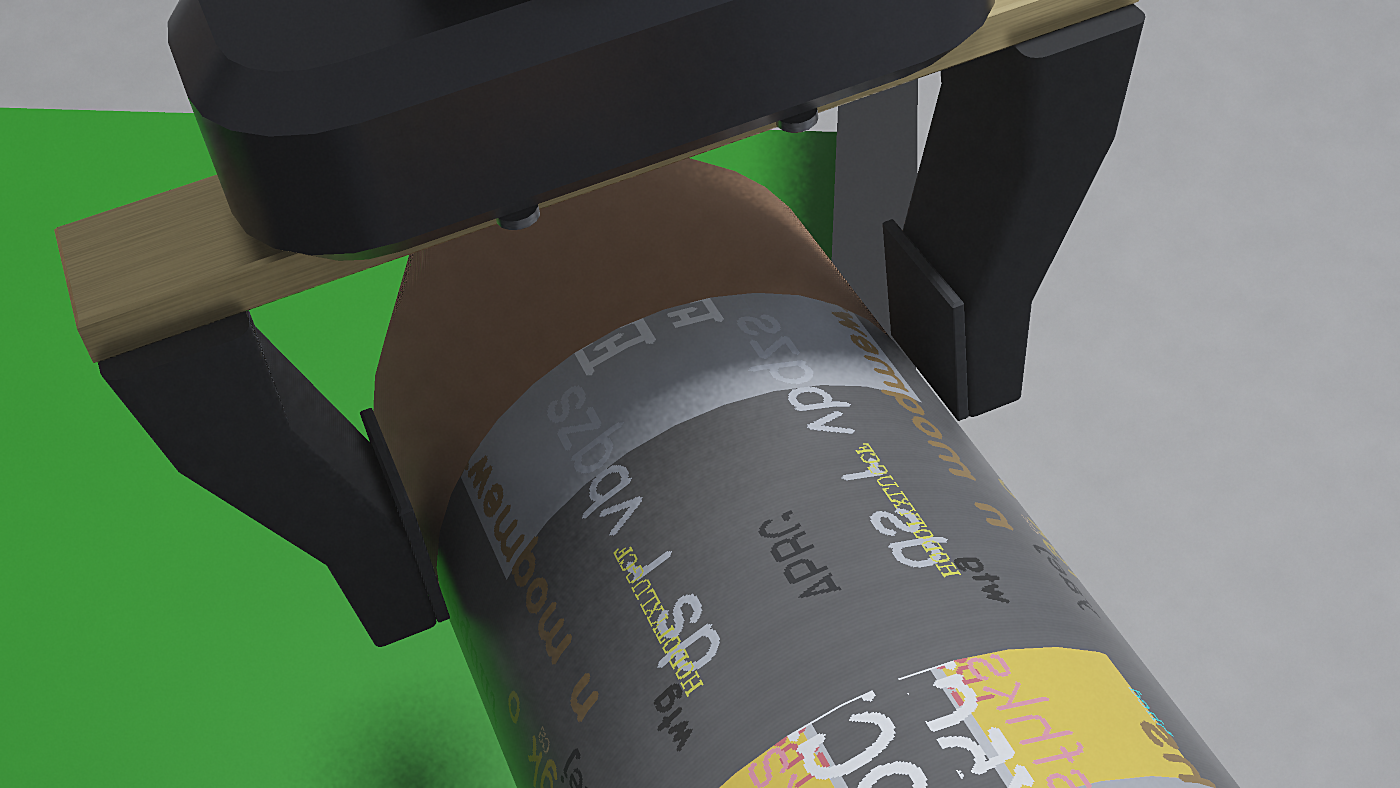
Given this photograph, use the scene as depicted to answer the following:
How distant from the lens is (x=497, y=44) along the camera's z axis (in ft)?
0.610

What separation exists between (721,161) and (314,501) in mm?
511

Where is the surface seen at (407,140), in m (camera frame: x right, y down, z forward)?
(-0.030, -0.026, 0.186)

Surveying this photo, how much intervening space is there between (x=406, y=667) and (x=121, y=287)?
410 mm

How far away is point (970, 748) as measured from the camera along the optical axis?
7.28 inches

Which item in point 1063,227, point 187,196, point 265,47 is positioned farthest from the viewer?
point 1063,227

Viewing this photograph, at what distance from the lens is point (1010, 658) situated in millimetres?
195

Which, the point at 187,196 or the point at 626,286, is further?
the point at 626,286

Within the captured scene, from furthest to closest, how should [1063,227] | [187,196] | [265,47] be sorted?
[1063,227] > [187,196] > [265,47]

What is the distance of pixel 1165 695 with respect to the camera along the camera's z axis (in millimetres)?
209

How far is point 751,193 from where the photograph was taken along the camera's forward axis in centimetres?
27.3

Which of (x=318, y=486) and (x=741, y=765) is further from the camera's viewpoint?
(x=318, y=486)

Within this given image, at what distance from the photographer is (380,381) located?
0.895ft

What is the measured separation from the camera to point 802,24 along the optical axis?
7.71 inches

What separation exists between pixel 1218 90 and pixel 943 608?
6.151 ft

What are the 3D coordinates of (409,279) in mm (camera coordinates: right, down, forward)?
(-44, -17, 275)

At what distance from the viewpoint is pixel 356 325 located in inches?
26.75

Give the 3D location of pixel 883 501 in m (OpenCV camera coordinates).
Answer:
(0.021, 0.013, 0.213)

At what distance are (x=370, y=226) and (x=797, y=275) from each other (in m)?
0.079

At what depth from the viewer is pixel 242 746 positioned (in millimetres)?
583

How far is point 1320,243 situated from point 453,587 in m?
1.731

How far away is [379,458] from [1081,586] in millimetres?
91
